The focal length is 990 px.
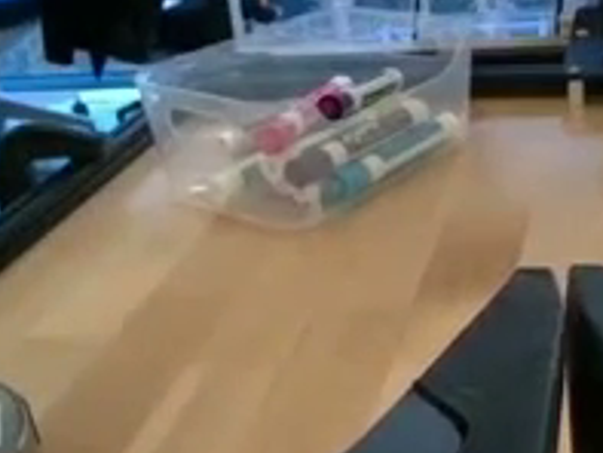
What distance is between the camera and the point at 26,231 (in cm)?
63.1

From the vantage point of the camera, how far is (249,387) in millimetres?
451

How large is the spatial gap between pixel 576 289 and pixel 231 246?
0.49m

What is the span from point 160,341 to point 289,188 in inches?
5.14

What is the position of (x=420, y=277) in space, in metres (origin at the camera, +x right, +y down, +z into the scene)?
(0.063, 0.026, 0.516)

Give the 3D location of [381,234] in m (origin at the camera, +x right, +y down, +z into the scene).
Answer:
(0.047, 0.004, 0.571)

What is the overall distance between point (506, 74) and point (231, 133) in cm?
25.6

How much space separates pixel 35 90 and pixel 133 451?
10.367 feet

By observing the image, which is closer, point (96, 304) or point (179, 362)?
point (179, 362)

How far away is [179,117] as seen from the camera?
61.1cm

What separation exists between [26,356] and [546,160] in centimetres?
32.7

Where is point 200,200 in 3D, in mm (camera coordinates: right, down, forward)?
(-60, -17, 638)

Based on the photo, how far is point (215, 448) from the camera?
413mm

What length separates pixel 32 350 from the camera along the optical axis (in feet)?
1.68

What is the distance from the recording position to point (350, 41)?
29.71 inches

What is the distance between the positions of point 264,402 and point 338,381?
0.107 ft

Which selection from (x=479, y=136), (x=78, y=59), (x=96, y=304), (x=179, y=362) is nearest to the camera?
(x=179, y=362)

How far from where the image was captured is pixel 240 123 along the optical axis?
0.60 metres

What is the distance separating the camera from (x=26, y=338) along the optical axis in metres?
0.52

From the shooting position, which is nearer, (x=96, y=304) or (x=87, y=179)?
(x=96, y=304)

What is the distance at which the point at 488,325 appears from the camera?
0.284 feet

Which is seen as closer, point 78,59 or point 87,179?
point 87,179

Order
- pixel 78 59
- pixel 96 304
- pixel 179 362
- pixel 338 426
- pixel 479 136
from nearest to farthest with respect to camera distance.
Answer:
1. pixel 338 426
2. pixel 179 362
3. pixel 96 304
4. pixel 479 136
5. pixel 78 59
